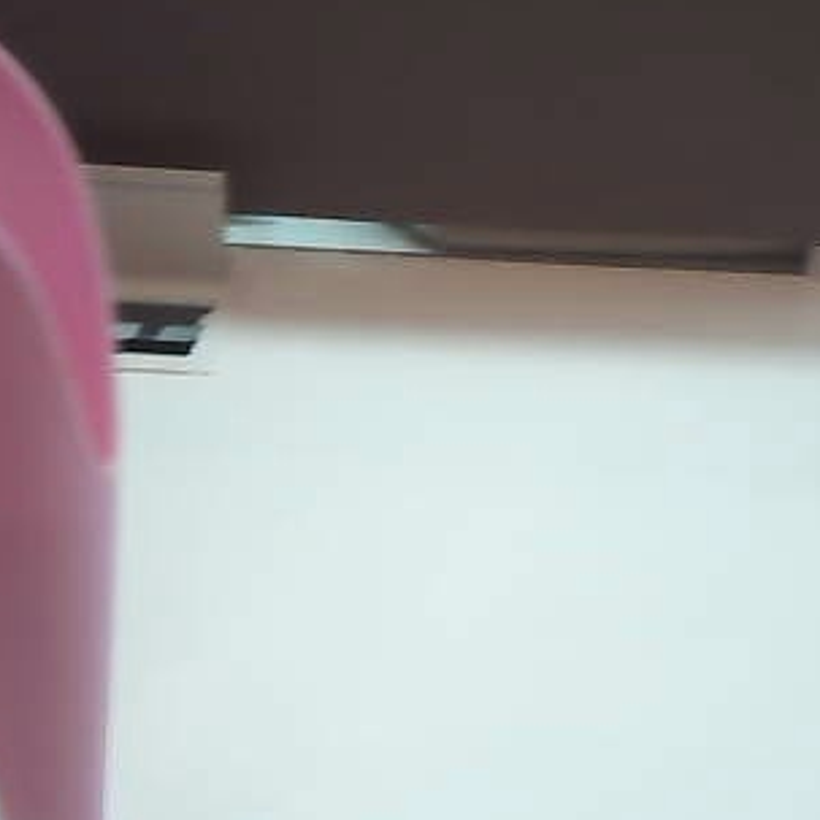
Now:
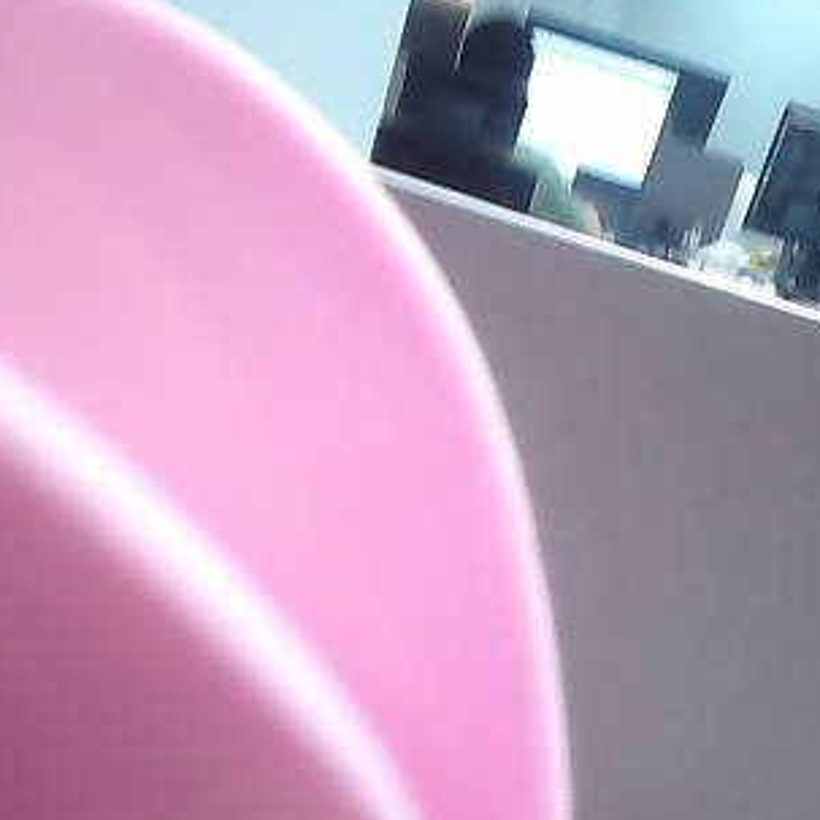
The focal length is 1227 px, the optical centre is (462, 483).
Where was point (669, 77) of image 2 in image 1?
out of view
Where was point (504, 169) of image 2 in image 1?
out of view
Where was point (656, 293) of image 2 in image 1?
out of view
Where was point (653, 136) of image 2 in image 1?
out of view
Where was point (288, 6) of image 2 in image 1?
out of view
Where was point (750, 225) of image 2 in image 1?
out of view
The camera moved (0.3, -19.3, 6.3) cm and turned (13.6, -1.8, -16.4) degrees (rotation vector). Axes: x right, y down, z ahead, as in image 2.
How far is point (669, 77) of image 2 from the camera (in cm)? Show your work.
Same point in image 1: out of view, so can't triangulate
Depth by eye: about 373.8 cm
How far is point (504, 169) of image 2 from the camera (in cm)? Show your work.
Same point in image 1: out of view, so can't triangulate
Depth by eye: about 270.4 cm
